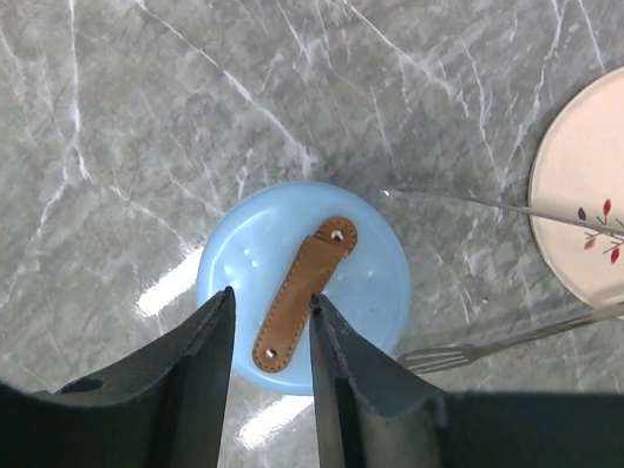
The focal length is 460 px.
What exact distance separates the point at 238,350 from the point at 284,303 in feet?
0.11

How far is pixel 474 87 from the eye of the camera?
381 millimetres

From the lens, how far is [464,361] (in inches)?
15.44

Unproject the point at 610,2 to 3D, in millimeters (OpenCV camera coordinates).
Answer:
(238, -185, 383)

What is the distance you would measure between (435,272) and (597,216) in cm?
13.7

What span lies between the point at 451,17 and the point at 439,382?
300 millimetres

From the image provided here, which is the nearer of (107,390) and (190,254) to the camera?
(107,390)

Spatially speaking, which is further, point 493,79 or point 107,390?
point 493,79

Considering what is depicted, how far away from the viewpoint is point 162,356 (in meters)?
0.09

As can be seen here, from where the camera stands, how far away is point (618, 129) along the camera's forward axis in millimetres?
379

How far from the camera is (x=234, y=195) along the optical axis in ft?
1.24

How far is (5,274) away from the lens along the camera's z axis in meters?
0.37

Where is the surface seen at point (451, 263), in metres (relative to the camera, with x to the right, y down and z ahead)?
(0.115, 0.025, 0.388)

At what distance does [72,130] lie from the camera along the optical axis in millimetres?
369

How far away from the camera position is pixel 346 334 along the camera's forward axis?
10.6 cm

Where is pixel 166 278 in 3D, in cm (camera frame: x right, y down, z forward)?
(-12.1, 3.7, 37.8)

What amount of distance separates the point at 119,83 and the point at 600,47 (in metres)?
0.39

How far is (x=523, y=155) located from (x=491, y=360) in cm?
17.3

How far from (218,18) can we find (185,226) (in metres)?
0.17

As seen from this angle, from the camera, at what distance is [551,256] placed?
379 mm
